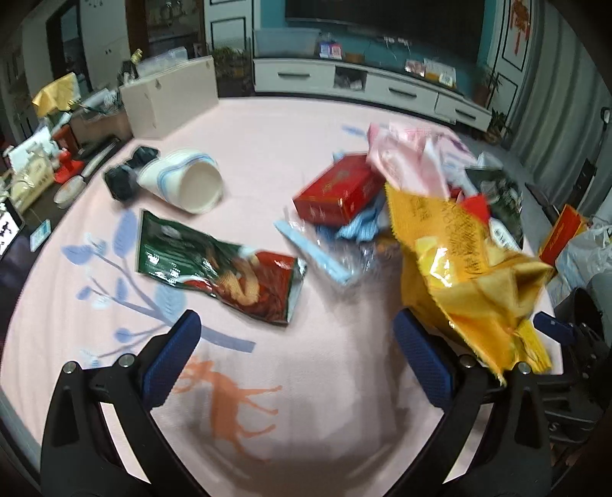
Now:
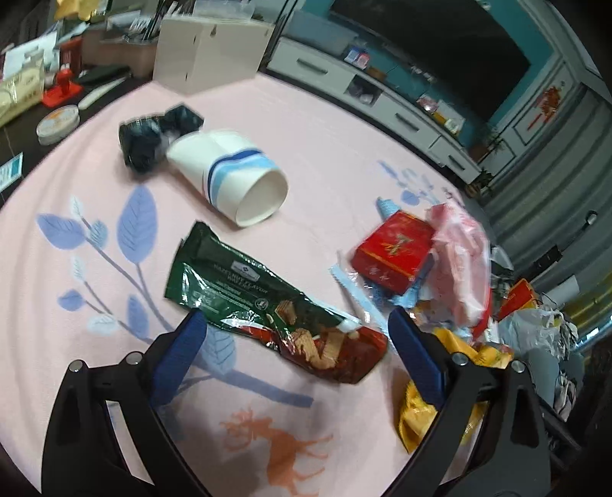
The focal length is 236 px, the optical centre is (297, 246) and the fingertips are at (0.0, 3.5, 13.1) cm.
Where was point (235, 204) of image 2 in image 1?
[177, 196]
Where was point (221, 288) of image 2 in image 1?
[170, 254]
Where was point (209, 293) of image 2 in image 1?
[162, 260]
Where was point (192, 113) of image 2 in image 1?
[148, 148]
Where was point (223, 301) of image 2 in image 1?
[173, 264]
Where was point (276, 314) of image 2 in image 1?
[206, 263]
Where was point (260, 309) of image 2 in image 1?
[198, 263]
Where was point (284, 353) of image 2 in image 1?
[219, 298]
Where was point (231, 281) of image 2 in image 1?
[174, 247]
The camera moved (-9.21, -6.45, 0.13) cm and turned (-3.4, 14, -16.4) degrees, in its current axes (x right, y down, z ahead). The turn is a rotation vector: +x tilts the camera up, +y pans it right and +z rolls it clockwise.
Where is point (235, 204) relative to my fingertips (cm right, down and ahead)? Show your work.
Same point in image 1: (177, 196)
Lens distortion: too large to triangulate
Depth by eye ≈ 15.8 cm
Right of the camera ≈ -4.3 cm
Down from the camera ≈ -2.9 cm
Offset = (right, down, depth) - fingertips = (-4.3, -2.9, 15.8) - (0.0, 3.5, 13.1) = (-4.3, -6.4, 2.7) cm
Between the fingers? no
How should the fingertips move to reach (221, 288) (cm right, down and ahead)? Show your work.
Same point in image 1: (170, 254)
Lens distortion: too large to triangulate
Depth by eye ≈ 14.3 cm
Right of the camera ≈ -4.8 cm
Down from the camera ≈ 2.7 cm
Offset = (right, down, depth) - fingertips = (-4.8, 2.7, 14.3) - (0.0, 3.5, 13.1) = (-4.8, -0.8, 1.2) cm
Between the fingers? maybe
